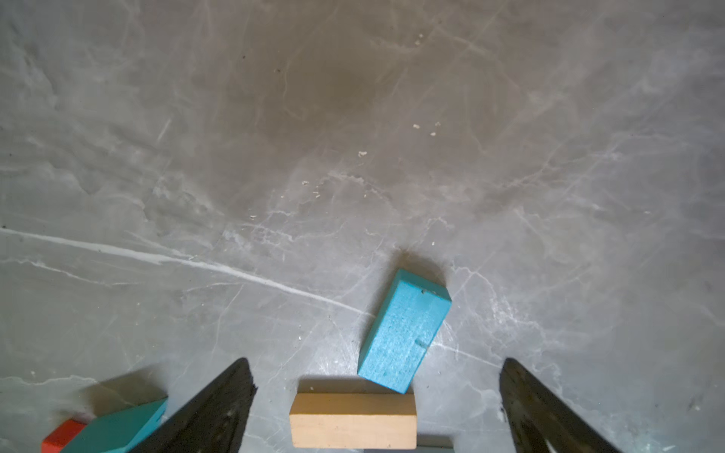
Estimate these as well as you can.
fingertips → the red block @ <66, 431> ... 22.9 centimeters
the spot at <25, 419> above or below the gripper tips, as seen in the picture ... below
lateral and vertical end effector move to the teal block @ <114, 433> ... 15.1 centimeters left, 8.4 centimeters down
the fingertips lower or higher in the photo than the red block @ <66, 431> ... higher
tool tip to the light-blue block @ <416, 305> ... 4.7 centimeters
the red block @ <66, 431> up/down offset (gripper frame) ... 10.4 centimeters down
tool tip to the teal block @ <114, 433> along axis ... 2.1 centimeters
